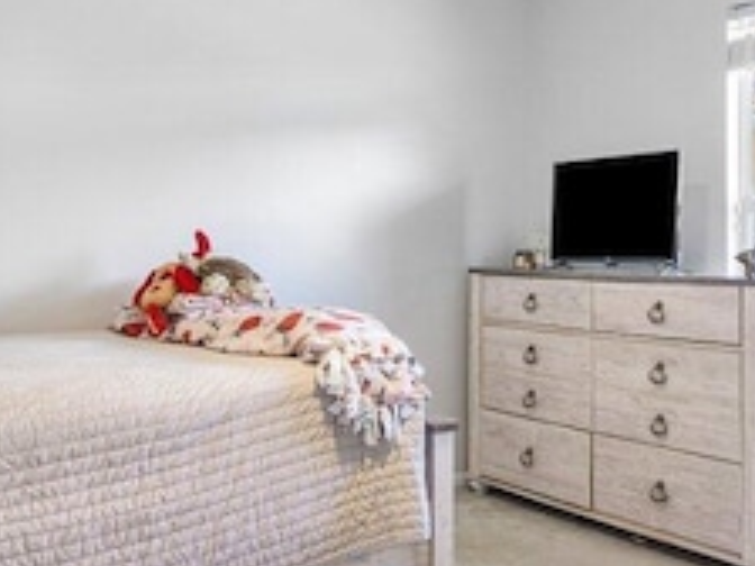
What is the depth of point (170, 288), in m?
3.50
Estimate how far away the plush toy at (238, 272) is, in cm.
360.7
